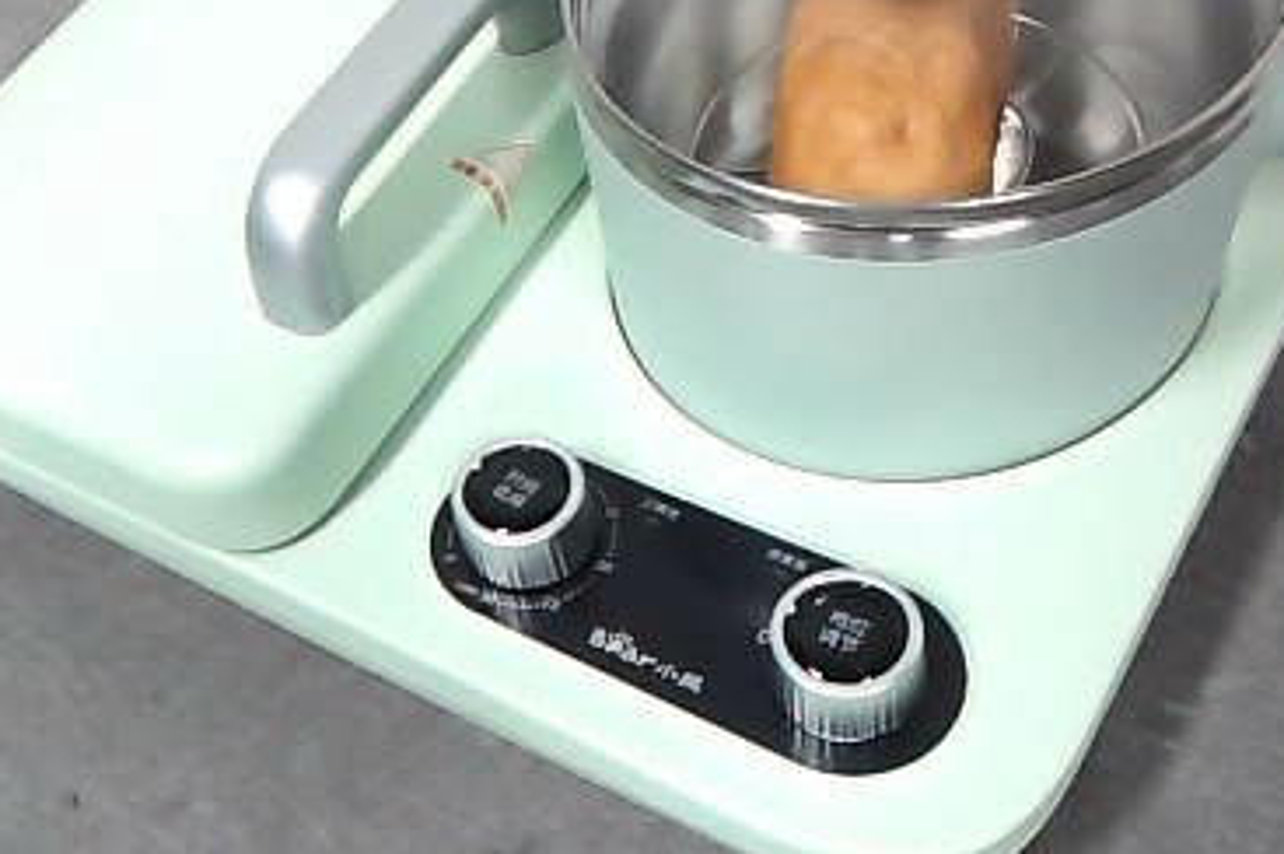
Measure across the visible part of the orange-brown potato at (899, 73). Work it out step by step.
Real span: about 5.0 cm
Endpoints: (785, 65), (1008, 81)
Span in pixels = sqrt((1008 - 785)^2 + (81 - 65)^2) = 224 px
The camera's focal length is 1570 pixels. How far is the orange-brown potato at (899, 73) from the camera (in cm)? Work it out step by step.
Depth = focal length * real span / span in pixels = 1570 * 5.0 / 224 = 35.0 cm
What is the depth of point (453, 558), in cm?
39.2
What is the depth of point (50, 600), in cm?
48.4
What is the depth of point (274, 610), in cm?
41.8
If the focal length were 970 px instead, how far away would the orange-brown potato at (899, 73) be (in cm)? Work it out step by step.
Depth = focal length * real span / span in pixels = 970 * 5.0 / 224 = 21.7 cm
